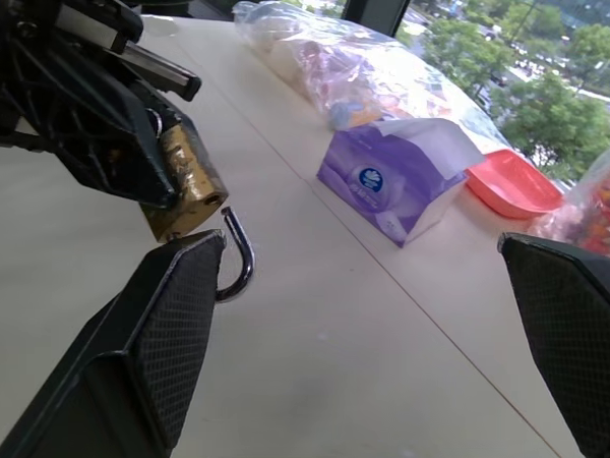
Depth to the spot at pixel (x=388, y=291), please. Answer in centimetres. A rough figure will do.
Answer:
30 centimetres
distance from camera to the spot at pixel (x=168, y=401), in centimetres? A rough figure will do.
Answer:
7 centimetres
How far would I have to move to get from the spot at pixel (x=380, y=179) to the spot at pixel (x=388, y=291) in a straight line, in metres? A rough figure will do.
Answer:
0.09 metres
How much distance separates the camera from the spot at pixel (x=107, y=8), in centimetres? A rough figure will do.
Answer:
12 centimetres
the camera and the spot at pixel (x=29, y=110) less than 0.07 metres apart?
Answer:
No
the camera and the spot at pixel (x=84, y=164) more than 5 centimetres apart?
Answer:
Yes
